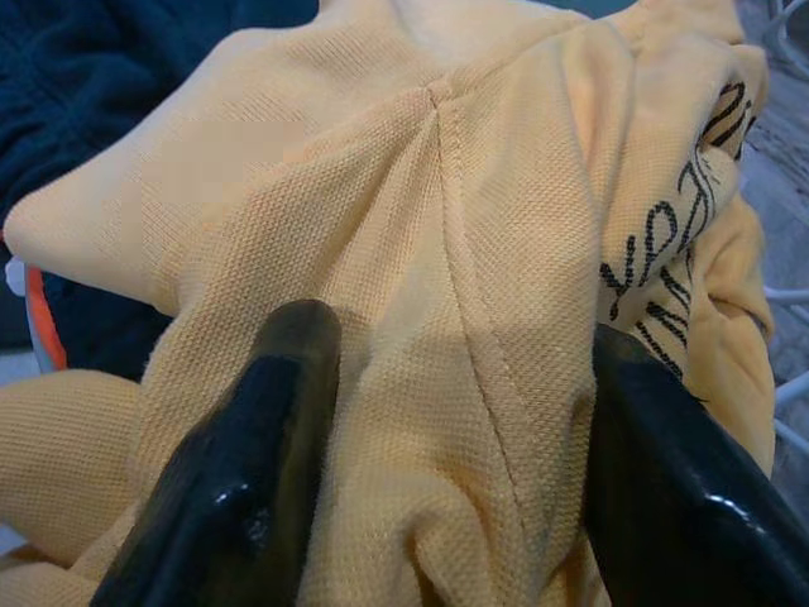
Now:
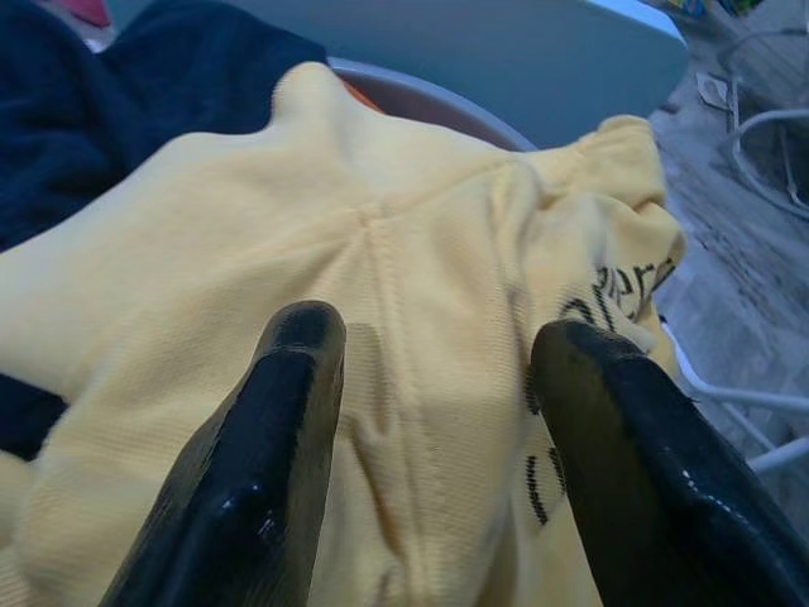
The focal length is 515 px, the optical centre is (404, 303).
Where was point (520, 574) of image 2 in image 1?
hidden
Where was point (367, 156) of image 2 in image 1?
[423, 21]
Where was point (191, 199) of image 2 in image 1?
[252, 83]
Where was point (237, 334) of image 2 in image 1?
[329, 194]
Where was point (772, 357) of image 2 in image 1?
out of view
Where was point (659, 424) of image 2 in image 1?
on the gripper
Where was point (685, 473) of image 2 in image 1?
on the gripper
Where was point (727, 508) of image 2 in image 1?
on the gripper
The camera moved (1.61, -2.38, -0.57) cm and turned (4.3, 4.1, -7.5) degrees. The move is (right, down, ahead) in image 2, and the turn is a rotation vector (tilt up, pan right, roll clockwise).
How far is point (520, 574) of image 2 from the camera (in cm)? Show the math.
Match in image 1: hidden, so can't triangulate
Depth ≈ 10.8 cm
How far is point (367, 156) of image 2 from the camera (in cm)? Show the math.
Match in image 1: (423, 21)
Lens distortion: small
Without the rotation = (423, 21) rotated by (-4.3, -4.1, 7.5) degrees = (419, 72)
Disparity in y = 72 - 156 = -84 px
Pixels from centre = 72 - 303 = -231 px
Depth = (focal length * move down - pixels from centre * move ahead) / disparity = (515 * (-2.38) - (-231) * (-0.57)) / (-84) = (-1225.7 - 131.67) / (-84) = -1357.37 / (-84) = 16.2 cm
